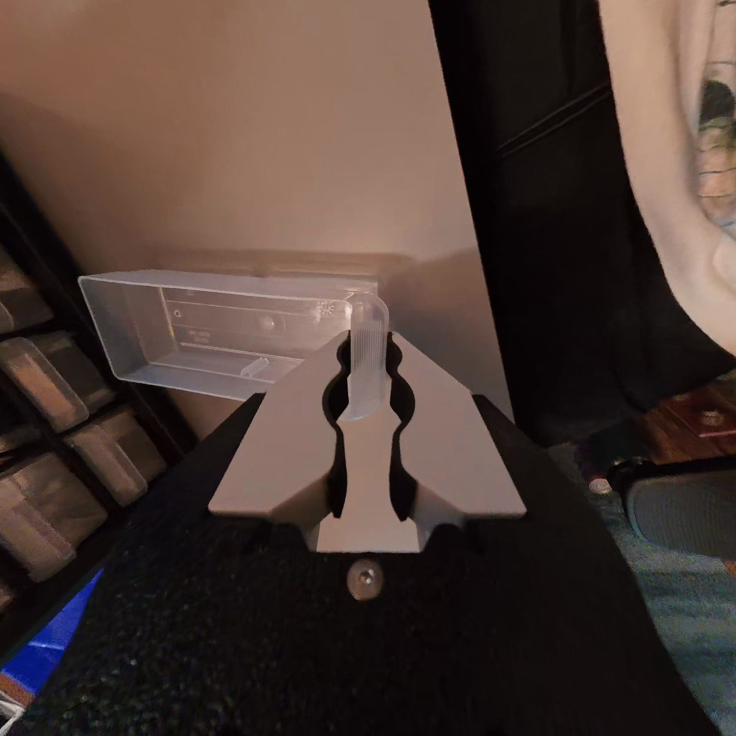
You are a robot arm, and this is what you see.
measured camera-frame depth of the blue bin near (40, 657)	35.3 cm
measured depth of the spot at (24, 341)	16.8 cm
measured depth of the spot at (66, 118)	15.9 cm
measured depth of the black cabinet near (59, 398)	17.7 cm
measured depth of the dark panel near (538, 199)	17.0 cm
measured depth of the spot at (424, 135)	12.7 cm
